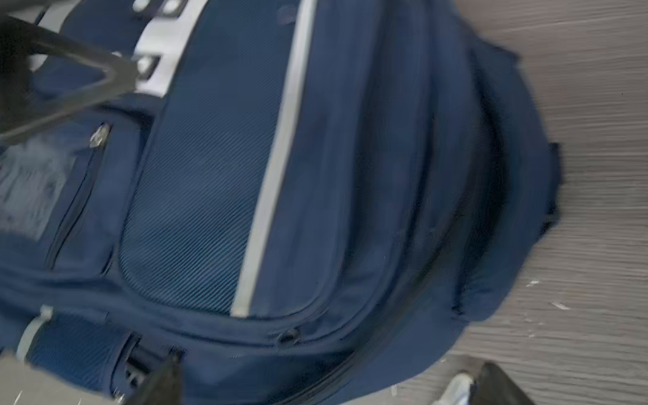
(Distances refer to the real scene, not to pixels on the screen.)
(1) What is the Euclidean distance between the spot at <519, 39> and the spot at <382, 126>?
Solution: 14.4 cm
(2) Are the camera and the spot at <575, 385> less than 40 cm apart? Reply YES or NO.
Solution: YES
(3) Can you estimate how far the spot at <554, 31> is from the spot at <198, 57>?
Solution: 26.2 cm
(4) dist the spot at <575, 385> to the spot at <636, 318>?
Solution: 5.0 cm
